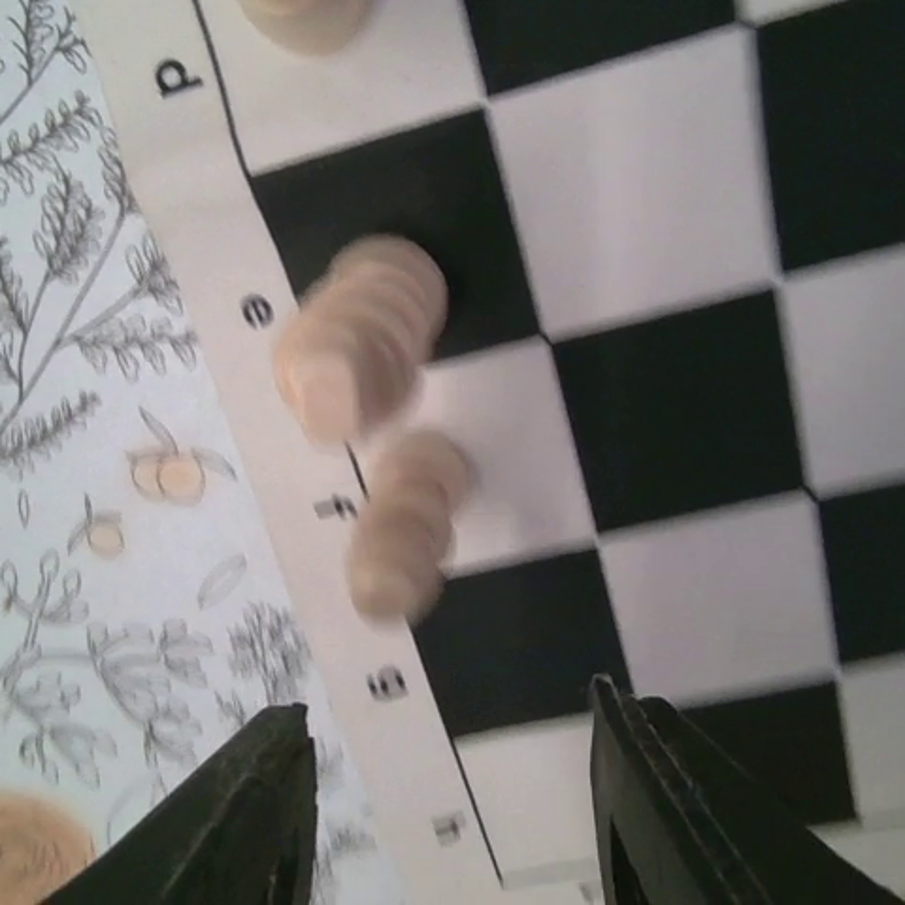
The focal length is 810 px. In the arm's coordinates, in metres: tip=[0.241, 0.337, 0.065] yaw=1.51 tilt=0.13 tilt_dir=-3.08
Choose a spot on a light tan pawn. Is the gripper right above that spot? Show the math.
Light tan pawn: pixel (419, 485)
Going straight down, the gripper lands at: (478, 555)
Error right in the picture ≈ -0.009 m
Error up in the picture ≈ 0.019 m
Picture right, in the arm's axes = (cos(yaw), sin(yaw)) = (cos(1.51), sin(1.51)) = (0.061, 0.998)
Picture up, in the arm's axes = (-sin(yaw), cos(yaw)) = (-0.998, 0.061)
Move = error right × picture right + error up × picture up = -0.009 × (0.061, 0.998) + 0.019 × (-0.998, 0.061) = (-0.020, -0.008) m
Goal = tip + move = (0.241, 0.337) + (-0.020, -0.008) = (0.221, 0.329) m
Distance to move = √((-0.020)² + (-0.008)²) = 0.022 m
Lined up (within 0.02 m)? 0.022 ≥ 0.02, so no
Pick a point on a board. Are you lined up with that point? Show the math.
Board: pixel (836, 378)
Going straight down, the gripper lands at: (478, 555)
Error right in the picture ≈ 0.058 m
Error up in the picture ≈ 0.034 m
Picture right, in the arm's axes = (cos(yaw), sin(yaw)) = (cos(1.51), sin(1.51)) = (0.061, 0.998)
Picture up, in the arm's axes = (-sin(yaw), cos(yaw)) = (-0.998, 0.061)
Move = error right × picture right + error up × picture up = 0.058 × (0.061, 0.998) + 0.034 × (-0.998, 0.061) = (-0.030, 0.060) m
Goal = tip + move = (0.241, 0.337) + (-0.030, 0.060) = (0.211, 0.397) m
Distance to move = √((-0.030)² + 0.060²) = 0.067 m
Lined up (within 0.02 m)? 0.067 ≥ 0.02, so no
